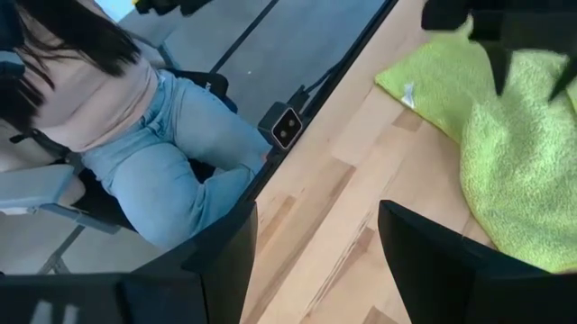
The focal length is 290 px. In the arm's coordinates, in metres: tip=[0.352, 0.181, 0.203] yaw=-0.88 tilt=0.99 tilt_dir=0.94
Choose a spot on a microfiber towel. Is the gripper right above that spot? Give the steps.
Microfiber towel: at (514, 130)
Spot straight below the gripper: (378, 298)
Gap right in the image ~ 0.164 m
Gap up in the image ~ 0.153 m
Image right, in the arm's axes = (cos(yaw), sin(yaw)) = (cos(-0.88), sin(-0.88)) = (0.637, -0.771)
Image up, in the arm's axes = (-sin(yaw), cos(yaw)) = (0.771, 0.637)
Move = gap right * image right + gap up * image up = 0.164 * (0.637, -0.771) + 0.153 * (0.771, 0.637) = (0.222, -0.029) m
Goal = tip + move = (0.352, 0.181) + (0.222, -0.029) = (0.574, 0.152) m
Distance to move = sqrt(0.222**2 + (-0.029)**2) = 0.224 m
Lined up (within 0.02 m)? 0.224 >= 0.02, so no
